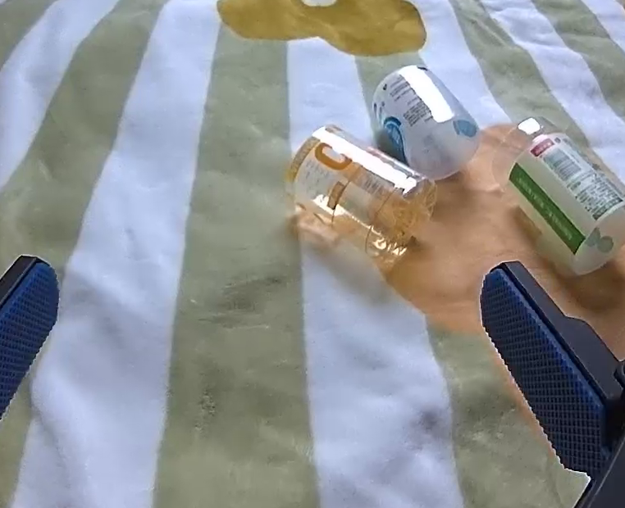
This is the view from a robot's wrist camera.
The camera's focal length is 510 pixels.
Question: Give me the direct distance from the spot at x=314, y=17 to the spot at x=435, y=9. Measure in mm. A rough figure will do.
Answer: Just about 154 mm.

Question: Camera distance of the spot at x=435, y=9 (mm)? A rough figure will do.
Answer: It's about 546 mm away.

Question: Which object, the spot at x=571, y=396 or the spot at x=55, y=413, has more distance to the camera?
Answer: Farther: the spot at x=55, y=413

Question: Of the spot at x=580, y=410 and the spot at x=73, y=380, which sits deeper in the scene?
Answer: The spot at x=73, y=380 sits farther back.

Question: The spot at x=66, y=135 nearer to the lens than the spot at x=314, y=17?
Answer: yes

Question: How far would I have to move to get from the spot at x=66, y=135 to the spot at x=580, y=410 in a straight line (mm)? A rough figure will do.
Answer: 389 mm or so.

